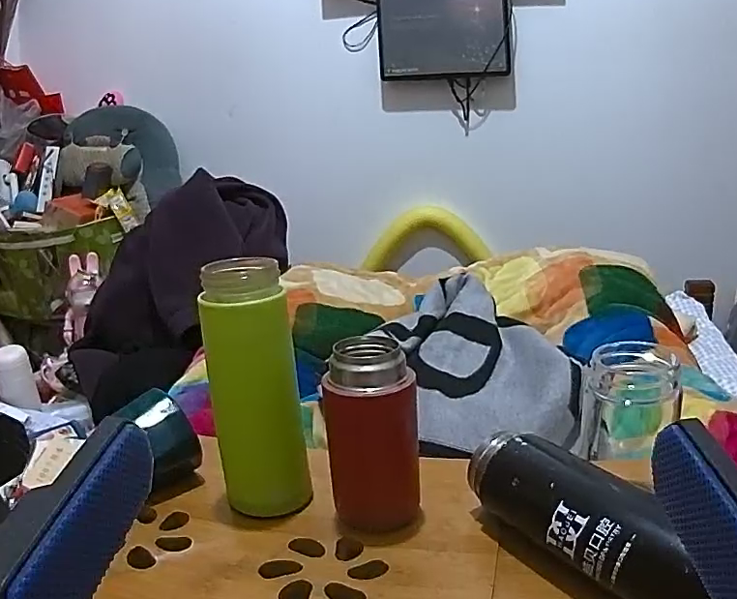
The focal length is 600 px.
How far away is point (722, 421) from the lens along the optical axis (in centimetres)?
57.4

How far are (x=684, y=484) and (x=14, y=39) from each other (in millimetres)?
2683

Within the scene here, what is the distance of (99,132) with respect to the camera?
6.343ft

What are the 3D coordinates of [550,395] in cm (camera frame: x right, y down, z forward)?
(19.6, 10.5, 62.2)

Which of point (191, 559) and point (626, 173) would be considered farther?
point (626, 173)

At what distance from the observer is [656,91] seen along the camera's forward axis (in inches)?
63.11

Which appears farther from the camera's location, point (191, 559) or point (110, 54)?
point (110, 54)

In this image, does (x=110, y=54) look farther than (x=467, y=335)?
Yes

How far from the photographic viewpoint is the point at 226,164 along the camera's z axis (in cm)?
199.8

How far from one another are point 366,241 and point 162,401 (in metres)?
1.570

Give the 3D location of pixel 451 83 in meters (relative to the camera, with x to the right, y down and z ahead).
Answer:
(0.252, -0.663, 1.749)

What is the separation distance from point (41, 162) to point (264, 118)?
831 millimetres

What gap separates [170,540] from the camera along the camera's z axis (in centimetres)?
37.9

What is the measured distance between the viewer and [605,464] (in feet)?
1.200

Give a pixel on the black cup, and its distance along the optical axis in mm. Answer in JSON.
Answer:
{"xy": [594, 535], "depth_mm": 290}

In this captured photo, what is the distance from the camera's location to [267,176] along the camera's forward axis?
6.501 feet

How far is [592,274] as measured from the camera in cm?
100.8

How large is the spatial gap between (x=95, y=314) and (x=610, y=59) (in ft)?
5.171
